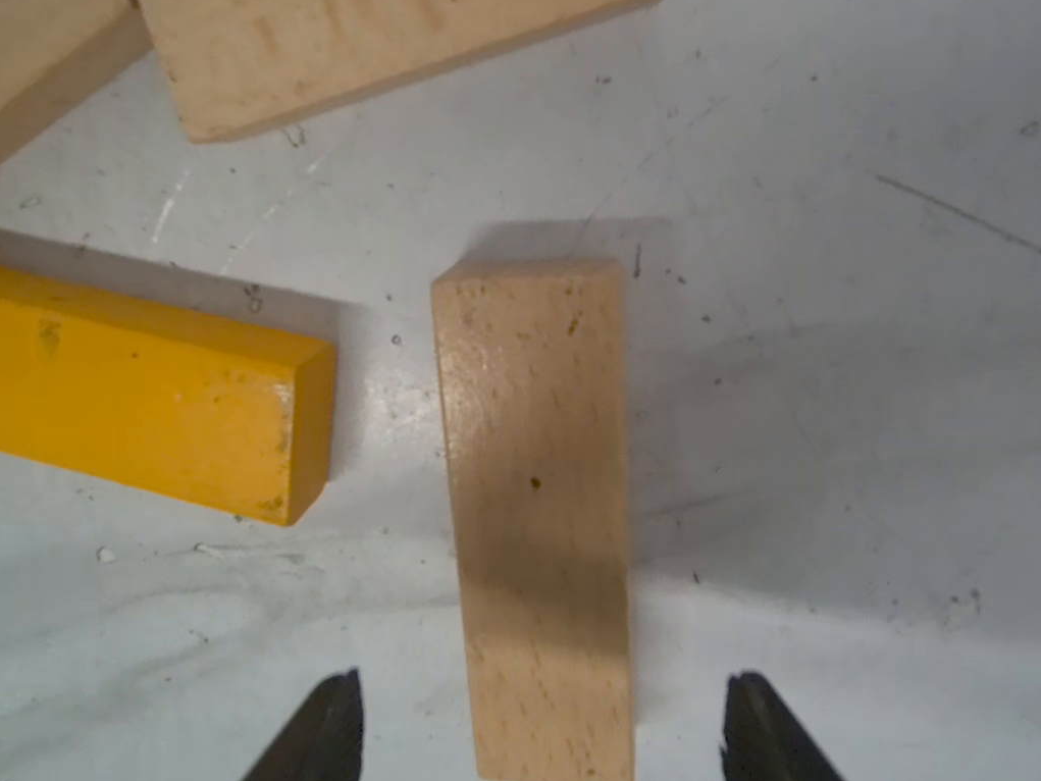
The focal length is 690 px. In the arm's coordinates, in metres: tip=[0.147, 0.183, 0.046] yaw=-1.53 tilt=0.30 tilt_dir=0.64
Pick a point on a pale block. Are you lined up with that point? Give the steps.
Pale block: at (537, 515)
Going straight down, the gripper lands at: (568, 621)
Gap right in the picture ≈ -0.004 m
Gap up in the picture ≈ 0.017 m
Picture right, in the arm's axes = (cos(yaw), sin(yaw)) = (cos(-1.53), sin(-1.53)) = (0.041, -0.999)
Picture up, in the arm's axes = (-sin(yaw), cos(yaw)) = (0.999, 0.041)
Move = gap right × picture right + gap up × picture up = -0.004 × (0.041, -0.999) + 0.017 × (0.999, 0.041) = (0.017, 0.005) m
New position = tip + move = (0.147, 0.183) + (0.017, 0.005) = (0.164, 0.188) m
Distance to move = √(0.017² + 0.005²) = 0.018 m
Lined up (within 0.02 m)? 0.018 < 0.02, so yes
